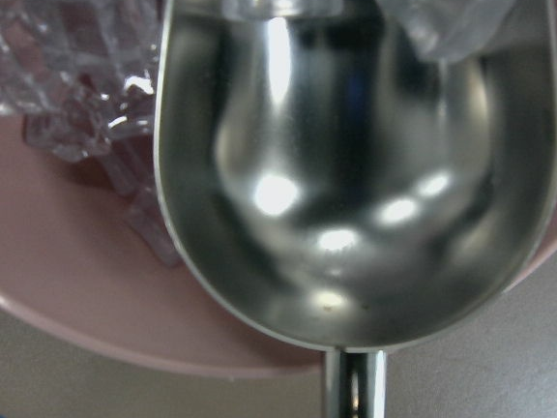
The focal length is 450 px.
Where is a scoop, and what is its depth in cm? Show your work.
Location: (358, 191)
Edge pixels: (165, 217), (547, 217)
Size in pixels = 547 - 165 = 382 px
Real size ≈ 9.6 cm
Distance from the camera = focal length × real size / size in pixels = 450 × 9.6 / 382 = 11.3 cm
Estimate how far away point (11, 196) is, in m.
0.118
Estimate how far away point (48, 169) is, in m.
0.131
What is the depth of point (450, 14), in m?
0.115
